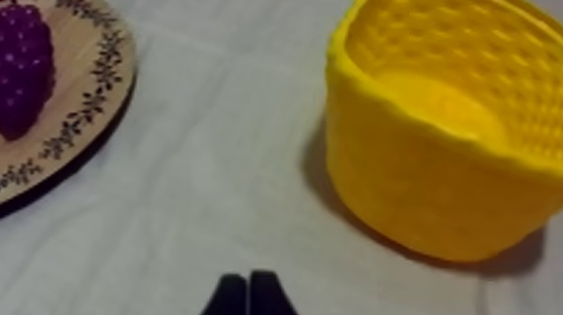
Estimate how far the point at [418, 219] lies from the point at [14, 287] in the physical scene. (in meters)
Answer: 0.230 m
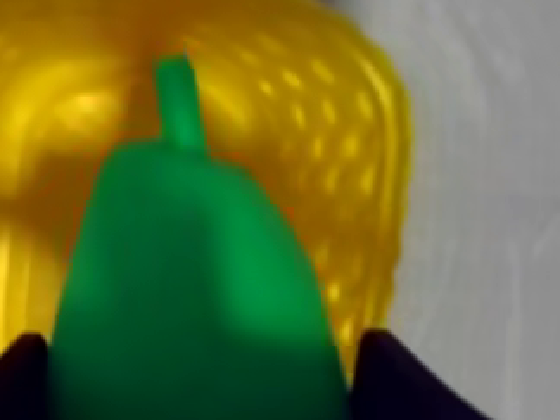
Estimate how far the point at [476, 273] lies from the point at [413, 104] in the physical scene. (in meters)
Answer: 0.098 m
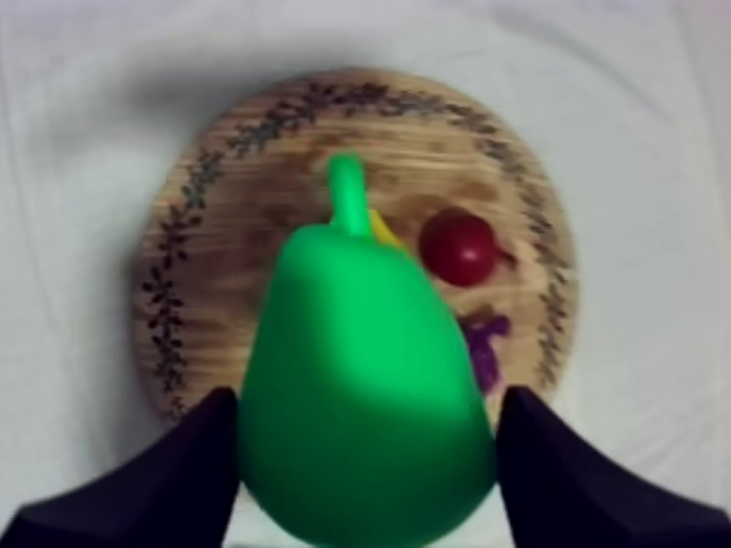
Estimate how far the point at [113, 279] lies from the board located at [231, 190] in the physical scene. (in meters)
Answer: 0.092 m
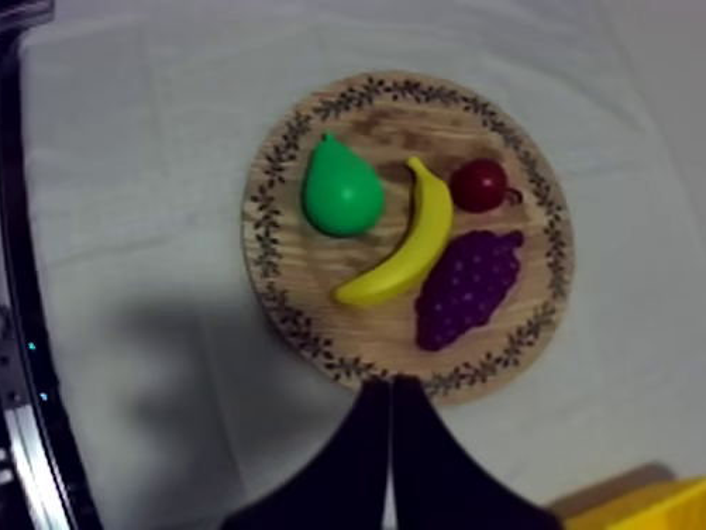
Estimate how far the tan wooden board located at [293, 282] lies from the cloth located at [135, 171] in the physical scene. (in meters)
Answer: 0.163 m
